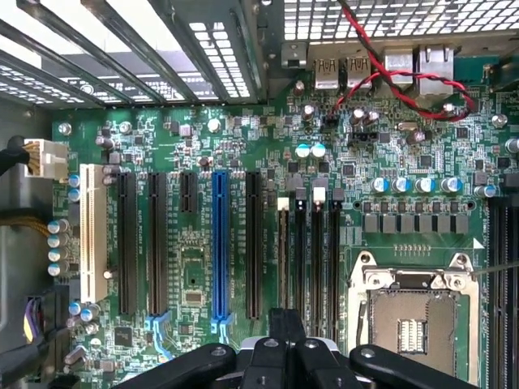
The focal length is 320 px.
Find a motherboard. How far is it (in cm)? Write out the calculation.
Position in the image: (213, 215)
Endpoints: (68, 230), (508, 229)
Size in the image = sqrt((508 - 68)**2 + (230 - 229)**2) = 440 px
Real size ~ 27.4 cm
Depth = focal length * real size / size in the image = 320 * 27.4 / 440 = 19.9 cm
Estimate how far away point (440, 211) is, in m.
0.190
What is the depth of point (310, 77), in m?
0.195
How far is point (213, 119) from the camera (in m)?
0.203
